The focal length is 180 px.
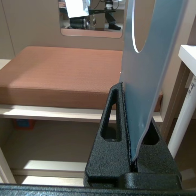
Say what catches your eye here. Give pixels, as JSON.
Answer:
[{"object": "flat sign", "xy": [147, 71]}]

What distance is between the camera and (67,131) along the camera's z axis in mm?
1014

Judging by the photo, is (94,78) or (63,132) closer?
(94,78)

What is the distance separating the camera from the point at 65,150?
91.6cm

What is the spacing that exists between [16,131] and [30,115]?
1.488 ft

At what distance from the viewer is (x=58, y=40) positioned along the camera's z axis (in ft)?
3.175

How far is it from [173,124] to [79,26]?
2.206ft

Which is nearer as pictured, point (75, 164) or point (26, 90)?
point (26, 90)

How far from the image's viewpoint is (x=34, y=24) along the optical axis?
927 millimetres

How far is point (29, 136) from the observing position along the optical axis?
992 millimetres

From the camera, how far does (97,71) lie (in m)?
0.755

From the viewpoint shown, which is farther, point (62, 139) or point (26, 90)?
point (62, 139)

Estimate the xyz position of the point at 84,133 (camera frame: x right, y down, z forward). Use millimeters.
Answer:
(-78, 204, 998)

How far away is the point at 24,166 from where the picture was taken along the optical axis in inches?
33.54

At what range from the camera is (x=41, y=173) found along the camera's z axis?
0.854m

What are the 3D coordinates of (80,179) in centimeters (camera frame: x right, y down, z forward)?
(-8.5, 40.2, 86.7)

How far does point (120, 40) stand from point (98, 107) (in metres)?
0.461

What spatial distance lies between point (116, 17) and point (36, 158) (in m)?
0.823
